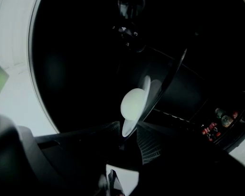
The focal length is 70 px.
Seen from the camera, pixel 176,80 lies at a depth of 274 millimetres.
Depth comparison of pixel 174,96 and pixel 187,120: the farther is pixel 187,120.
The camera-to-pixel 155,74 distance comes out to 285 millimetres.
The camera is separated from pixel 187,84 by 268 millimetres.
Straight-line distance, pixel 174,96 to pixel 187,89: 78 millimetres.
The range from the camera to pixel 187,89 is 281 millimetres.
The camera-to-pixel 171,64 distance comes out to 244 millimetres.
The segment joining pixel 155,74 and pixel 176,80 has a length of 105 millimetres.
